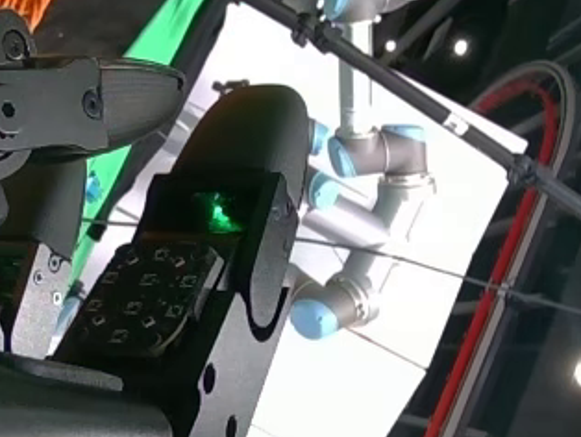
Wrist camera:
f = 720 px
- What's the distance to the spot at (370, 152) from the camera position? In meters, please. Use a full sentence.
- From the lens, the spot at (370, 152) is about 1.845 m away.
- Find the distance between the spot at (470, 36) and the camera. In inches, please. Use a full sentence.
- The distance between the lens and the spot at (470, 36) is 234.3 in.
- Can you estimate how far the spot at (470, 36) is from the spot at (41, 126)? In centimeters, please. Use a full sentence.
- distance from the spot at (41, 126) to the spot at (470, 36) is roughly 616.5 cm
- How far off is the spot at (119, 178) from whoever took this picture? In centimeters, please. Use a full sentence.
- The camera is separated from the spot at (119, 178) by 127.3 cm.
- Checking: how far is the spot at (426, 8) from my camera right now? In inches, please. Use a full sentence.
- In camera coordinates, the spot at (426, 8) has a depth of 233.4 in.
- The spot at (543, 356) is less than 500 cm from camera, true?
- Yes
